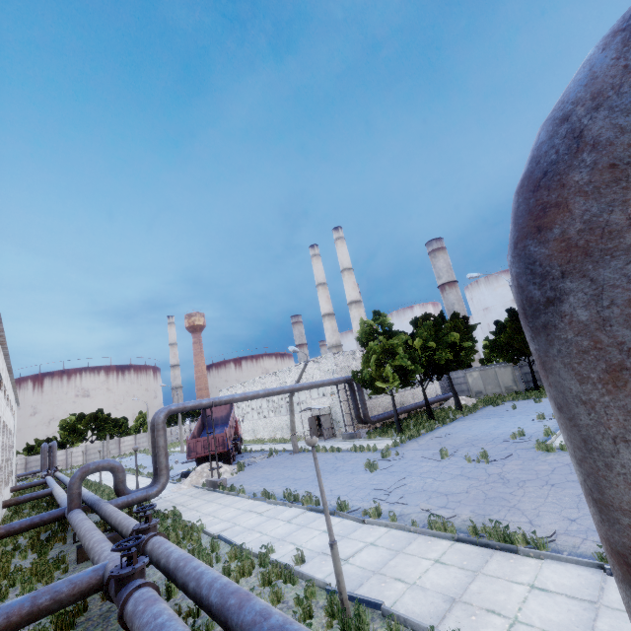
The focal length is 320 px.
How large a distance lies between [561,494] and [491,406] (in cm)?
2294

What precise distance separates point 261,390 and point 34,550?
13.1 meters

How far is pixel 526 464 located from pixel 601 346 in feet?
48.9

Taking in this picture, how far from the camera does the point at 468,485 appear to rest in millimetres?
11594

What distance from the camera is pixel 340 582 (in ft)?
20.3

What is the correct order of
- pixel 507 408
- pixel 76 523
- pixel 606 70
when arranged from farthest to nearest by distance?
1. pixel 507 408
2. pixel 76 523
3. pixel 606 70

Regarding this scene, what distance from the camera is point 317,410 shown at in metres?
32.3

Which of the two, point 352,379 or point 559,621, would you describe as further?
point 352,379

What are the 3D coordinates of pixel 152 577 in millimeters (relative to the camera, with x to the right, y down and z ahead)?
(-4885, 7837, 9445)

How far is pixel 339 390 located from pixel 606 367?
29995 millimetres

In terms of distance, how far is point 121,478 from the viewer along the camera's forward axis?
650 inches

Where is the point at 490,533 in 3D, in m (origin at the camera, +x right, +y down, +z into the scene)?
(4.34, 5.42, 7.83)

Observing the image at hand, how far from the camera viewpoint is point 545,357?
1.19m

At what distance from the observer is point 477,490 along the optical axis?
10984 mm

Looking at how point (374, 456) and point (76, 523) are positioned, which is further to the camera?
point (374, 456)

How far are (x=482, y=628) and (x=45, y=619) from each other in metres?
10.7

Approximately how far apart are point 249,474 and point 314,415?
12205 mm

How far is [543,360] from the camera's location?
121 centimetres

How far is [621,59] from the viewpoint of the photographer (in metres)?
0.99

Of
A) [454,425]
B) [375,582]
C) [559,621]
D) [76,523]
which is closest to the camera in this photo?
[559,621]

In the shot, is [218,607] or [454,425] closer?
[218,607]

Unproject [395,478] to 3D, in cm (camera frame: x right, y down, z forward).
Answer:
(357, 724, 1401)

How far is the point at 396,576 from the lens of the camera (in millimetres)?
7113
